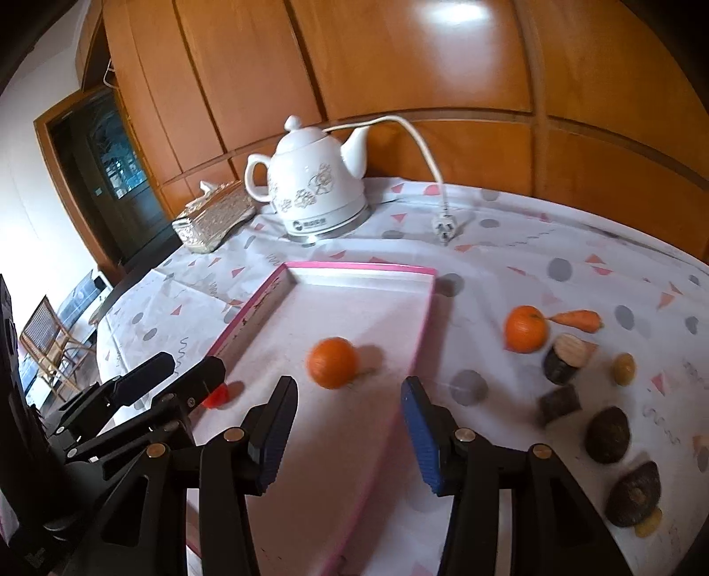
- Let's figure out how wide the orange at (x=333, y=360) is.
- 1.5 in
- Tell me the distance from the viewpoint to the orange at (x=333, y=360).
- 7.6 in
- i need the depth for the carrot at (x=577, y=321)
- 7.5 in
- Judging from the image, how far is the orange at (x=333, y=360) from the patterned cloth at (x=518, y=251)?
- 9.9 in
